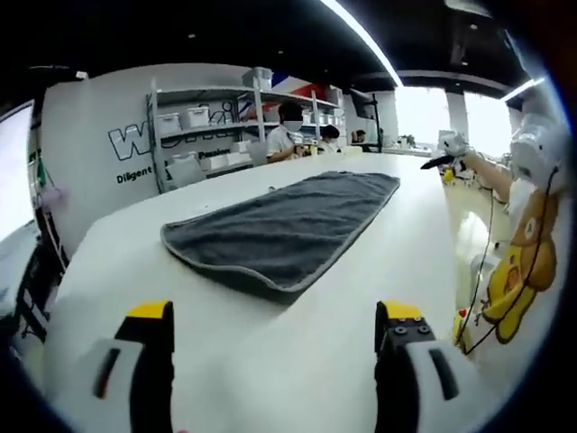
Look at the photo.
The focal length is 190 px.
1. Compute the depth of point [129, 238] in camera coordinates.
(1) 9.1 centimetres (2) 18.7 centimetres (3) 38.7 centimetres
(3)
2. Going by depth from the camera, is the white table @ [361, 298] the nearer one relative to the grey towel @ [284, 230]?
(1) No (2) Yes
(2)
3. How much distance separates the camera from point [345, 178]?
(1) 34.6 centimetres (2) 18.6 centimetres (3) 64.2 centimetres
(3)
